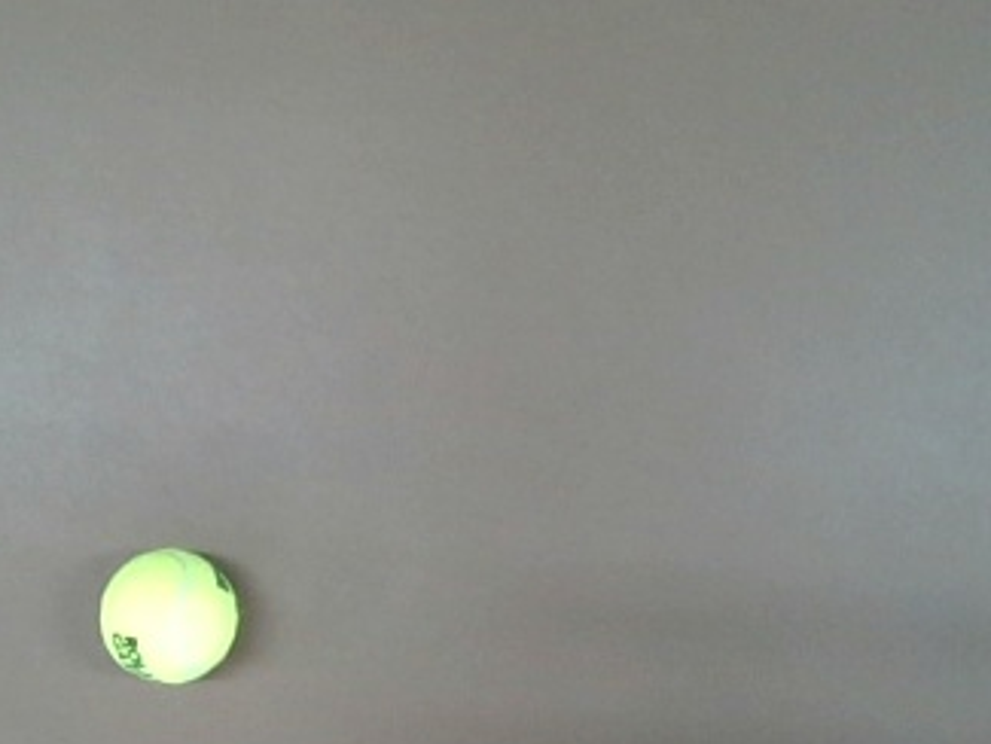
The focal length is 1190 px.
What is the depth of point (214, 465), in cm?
62.9
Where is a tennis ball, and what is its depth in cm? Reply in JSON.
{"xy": [169, 614], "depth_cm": 57.7}
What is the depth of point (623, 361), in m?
0.619
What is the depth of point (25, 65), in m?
0.616
